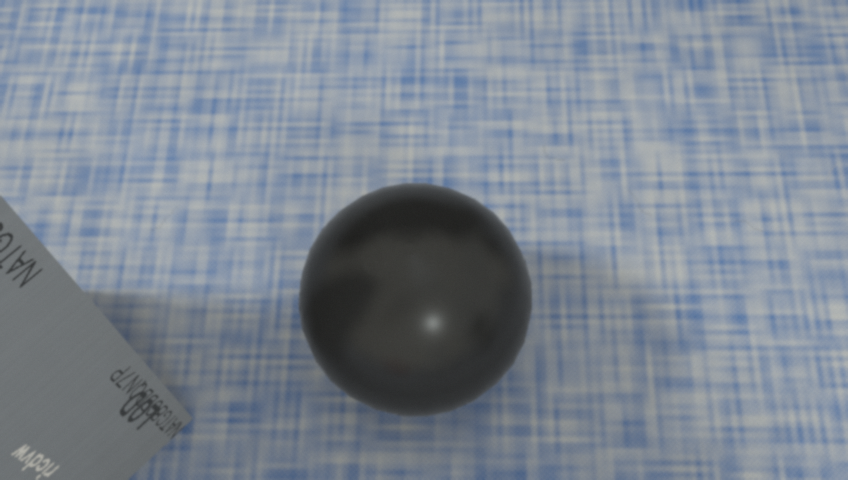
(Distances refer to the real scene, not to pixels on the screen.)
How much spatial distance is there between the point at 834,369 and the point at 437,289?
0.448ft

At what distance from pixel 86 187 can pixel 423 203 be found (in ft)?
0.461

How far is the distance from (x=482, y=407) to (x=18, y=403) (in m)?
0.137

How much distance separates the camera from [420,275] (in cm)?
26.4

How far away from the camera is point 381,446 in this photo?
0.312m

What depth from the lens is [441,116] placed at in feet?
1.189

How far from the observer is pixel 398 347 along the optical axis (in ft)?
0.869

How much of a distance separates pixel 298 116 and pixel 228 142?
26 millimetres

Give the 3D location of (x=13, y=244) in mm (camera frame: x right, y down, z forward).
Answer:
(-79, 1, 198)

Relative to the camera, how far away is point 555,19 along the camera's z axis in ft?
1.242

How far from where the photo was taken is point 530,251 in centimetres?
33.8

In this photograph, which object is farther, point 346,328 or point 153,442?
point 153,442

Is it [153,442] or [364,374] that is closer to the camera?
[364,374]

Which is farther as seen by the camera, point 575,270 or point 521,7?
point 521,7

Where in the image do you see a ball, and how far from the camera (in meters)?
[415, 299], 0.263 meters

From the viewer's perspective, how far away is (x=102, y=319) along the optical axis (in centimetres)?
24.0

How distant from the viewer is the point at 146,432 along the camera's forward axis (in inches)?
11.74

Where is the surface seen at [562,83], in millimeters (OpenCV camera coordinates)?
(49, -56, 366)
